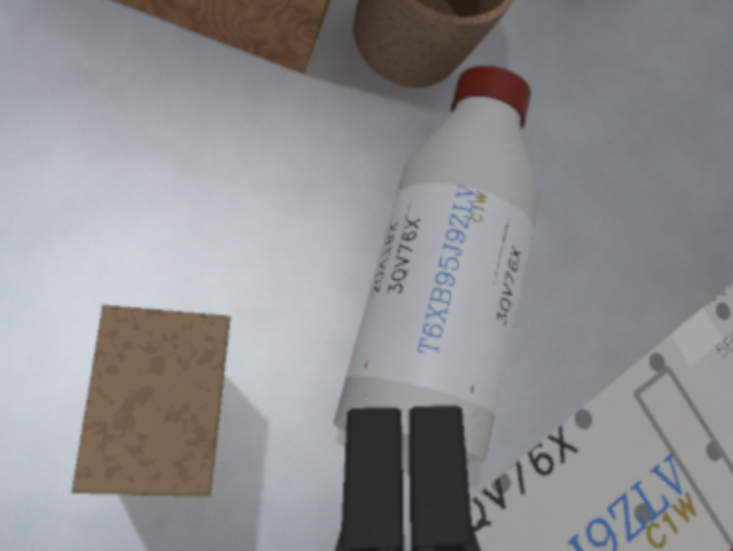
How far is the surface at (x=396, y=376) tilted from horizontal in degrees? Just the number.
34
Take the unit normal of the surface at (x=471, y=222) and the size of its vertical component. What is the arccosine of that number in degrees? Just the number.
8
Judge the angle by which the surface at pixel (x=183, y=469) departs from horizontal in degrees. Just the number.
0
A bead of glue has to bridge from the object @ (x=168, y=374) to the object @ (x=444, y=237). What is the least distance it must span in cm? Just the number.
3.8
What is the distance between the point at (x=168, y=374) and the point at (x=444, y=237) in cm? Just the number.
10.7
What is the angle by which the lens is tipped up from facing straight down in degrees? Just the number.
19
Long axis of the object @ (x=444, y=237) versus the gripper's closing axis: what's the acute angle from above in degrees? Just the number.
74
